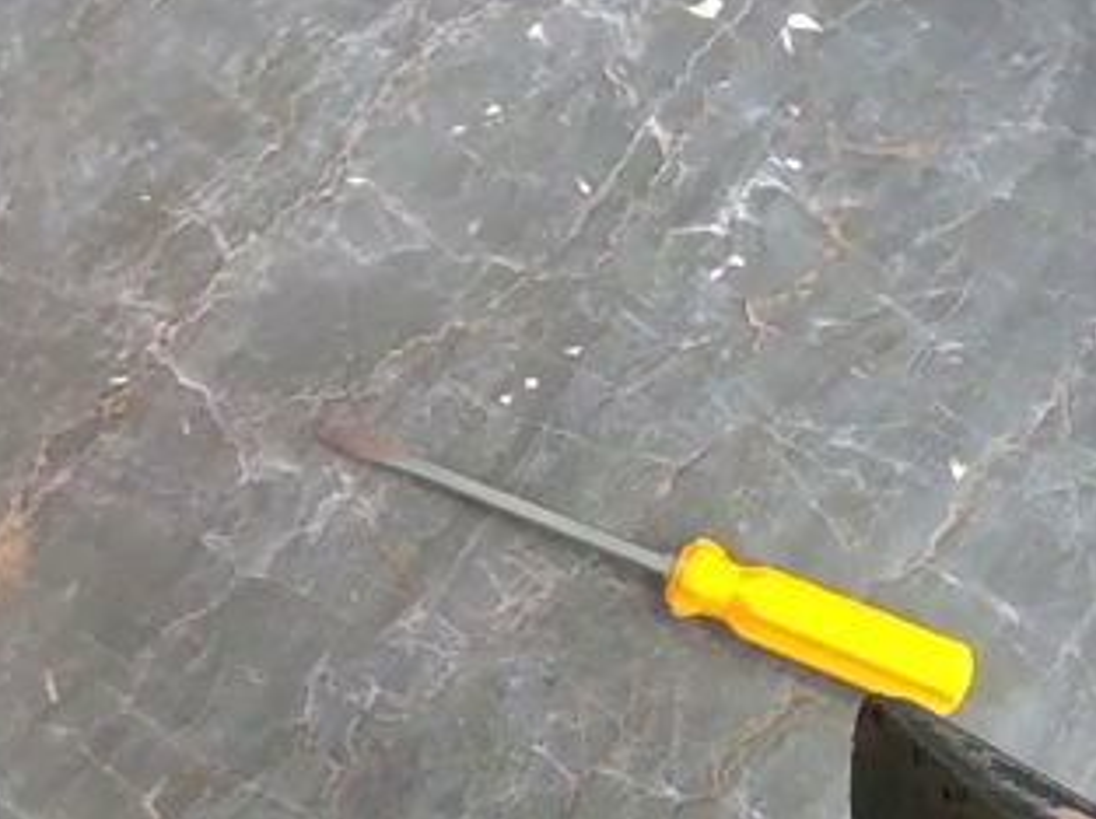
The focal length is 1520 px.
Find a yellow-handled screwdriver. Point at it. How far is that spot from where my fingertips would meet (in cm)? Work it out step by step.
Where the fingertips would meet: at (406, 740), depth ≈ 14.9 cm
Yellow-handled screwdriver: at (810, 624), depth ≈ 33.5 cm
Forward = object depth - fingertip depth = 33.5 - 14.9 = 18.6 cm
Right of the fingertips ≈ 8.7 cm
Down from the fingertips ≈ -0.2 cm
Total distance = √(forward² + right² + down²) = √(18.6² + 8.7² + (-0.2)²) = 20.5 cm
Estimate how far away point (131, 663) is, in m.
0.358
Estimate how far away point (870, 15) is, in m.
0.397
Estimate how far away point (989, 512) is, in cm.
35.7
